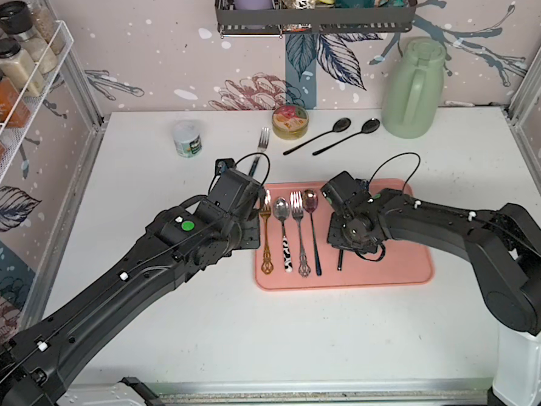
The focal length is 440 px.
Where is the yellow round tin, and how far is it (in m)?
(290, 122), 1.170 m
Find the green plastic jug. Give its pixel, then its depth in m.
(410, 103), 1.031 m
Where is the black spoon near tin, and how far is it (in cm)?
(343, 123), 120.3 cm
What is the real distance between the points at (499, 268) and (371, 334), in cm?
42.7
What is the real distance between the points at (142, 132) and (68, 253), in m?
0.38
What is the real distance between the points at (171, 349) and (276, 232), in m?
0.32
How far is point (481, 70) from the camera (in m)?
1.22
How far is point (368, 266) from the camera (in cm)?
93.7
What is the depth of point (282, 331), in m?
0.85
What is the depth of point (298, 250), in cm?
96.6
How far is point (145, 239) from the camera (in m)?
0.53
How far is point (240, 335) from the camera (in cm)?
86.0
